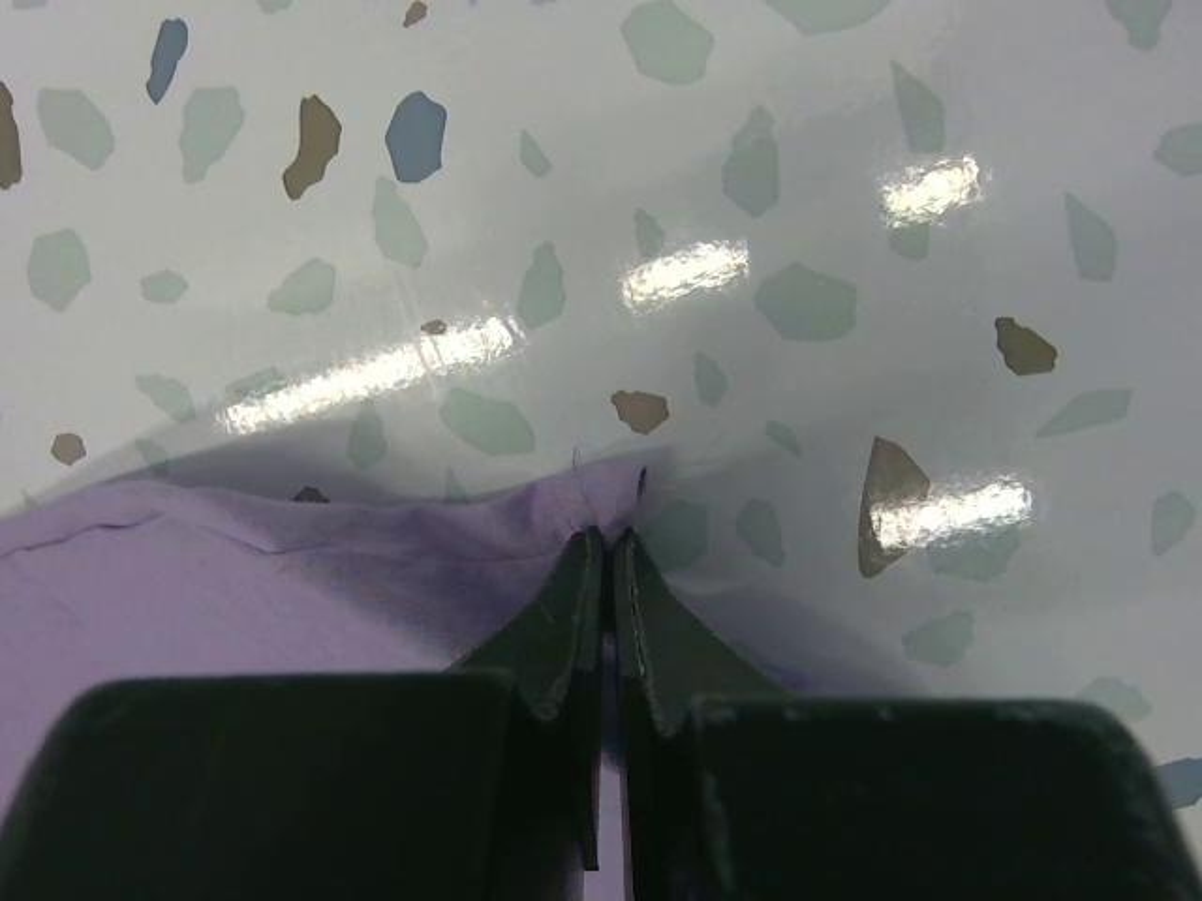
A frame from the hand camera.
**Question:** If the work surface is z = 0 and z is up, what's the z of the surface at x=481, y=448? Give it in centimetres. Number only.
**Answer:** 0

